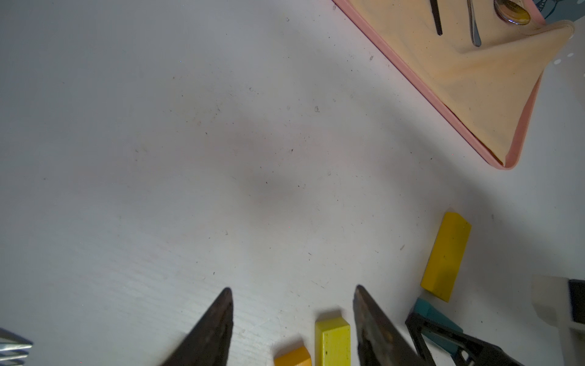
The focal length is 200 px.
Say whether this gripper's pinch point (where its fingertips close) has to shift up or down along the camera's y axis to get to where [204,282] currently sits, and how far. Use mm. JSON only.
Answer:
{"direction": "down", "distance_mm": 24}

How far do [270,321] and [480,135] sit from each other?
12.35 inches

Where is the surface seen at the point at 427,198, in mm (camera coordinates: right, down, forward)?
(161, 20, 242)

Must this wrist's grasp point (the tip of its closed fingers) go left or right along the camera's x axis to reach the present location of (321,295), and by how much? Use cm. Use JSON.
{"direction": "right", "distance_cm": 2.8}

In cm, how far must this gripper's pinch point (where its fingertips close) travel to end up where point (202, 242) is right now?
9.6

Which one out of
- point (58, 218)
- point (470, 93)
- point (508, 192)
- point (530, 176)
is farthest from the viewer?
point (530, 176)

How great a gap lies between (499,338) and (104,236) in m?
0.453

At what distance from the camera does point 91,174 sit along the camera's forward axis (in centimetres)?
14.0

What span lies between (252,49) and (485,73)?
31.0 cm

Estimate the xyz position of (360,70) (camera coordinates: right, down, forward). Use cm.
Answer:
(7.4, -11.0, 22.0)

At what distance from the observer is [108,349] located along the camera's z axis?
0.138 m

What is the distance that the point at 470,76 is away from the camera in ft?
0.869

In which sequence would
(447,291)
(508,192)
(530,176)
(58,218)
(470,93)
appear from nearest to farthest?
(58,218) < (447,291) < (470,93) < (508,192) < (530,176)

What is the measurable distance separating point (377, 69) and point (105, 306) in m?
0.309

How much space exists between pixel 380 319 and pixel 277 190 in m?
0.124

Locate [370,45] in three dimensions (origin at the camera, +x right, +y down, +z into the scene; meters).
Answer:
(0.087, -0.139, 0.226)

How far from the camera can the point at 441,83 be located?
0.243m

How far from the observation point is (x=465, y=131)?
0.254 metres

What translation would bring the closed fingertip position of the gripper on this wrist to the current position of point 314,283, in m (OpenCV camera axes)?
(0.022, 0.040, 0.094)

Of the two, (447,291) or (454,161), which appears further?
(454,161)

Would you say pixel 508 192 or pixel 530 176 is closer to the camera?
pixel 508 192

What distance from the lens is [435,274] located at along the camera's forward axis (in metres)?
0.222

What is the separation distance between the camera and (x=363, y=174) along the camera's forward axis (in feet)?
0.701

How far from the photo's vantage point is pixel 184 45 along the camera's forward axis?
0.164 meters

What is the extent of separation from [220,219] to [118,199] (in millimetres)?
70

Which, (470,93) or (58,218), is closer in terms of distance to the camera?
(58,218)

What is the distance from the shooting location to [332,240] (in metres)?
0.197
